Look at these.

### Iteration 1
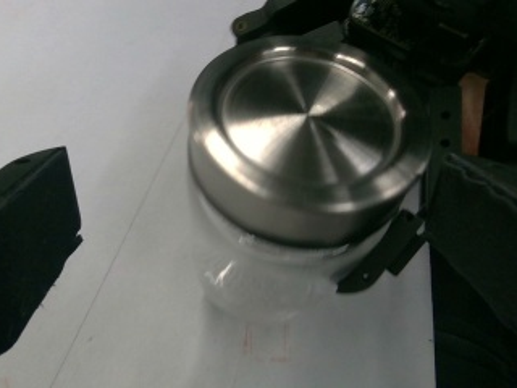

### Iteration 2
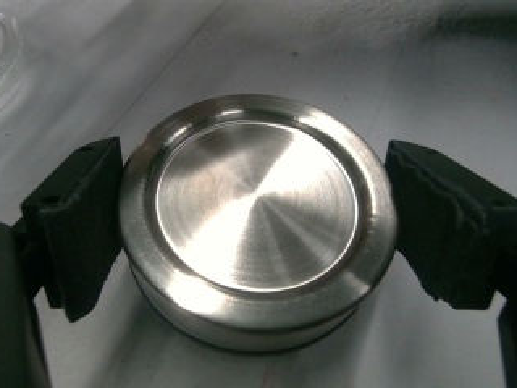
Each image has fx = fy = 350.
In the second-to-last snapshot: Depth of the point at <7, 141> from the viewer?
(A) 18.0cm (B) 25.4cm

B

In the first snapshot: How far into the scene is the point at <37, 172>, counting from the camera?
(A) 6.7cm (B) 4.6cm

A

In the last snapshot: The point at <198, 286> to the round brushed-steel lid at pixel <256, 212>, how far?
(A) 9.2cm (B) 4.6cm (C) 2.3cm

C

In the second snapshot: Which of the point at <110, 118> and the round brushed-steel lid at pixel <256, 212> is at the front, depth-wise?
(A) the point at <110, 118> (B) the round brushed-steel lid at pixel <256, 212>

B

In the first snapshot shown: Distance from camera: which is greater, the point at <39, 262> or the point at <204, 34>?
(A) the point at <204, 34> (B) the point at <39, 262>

A

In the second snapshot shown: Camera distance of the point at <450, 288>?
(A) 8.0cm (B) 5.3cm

A

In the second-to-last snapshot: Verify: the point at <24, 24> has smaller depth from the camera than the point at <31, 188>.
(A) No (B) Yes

A

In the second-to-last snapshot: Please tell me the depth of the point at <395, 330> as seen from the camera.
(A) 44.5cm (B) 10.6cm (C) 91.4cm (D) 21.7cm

D

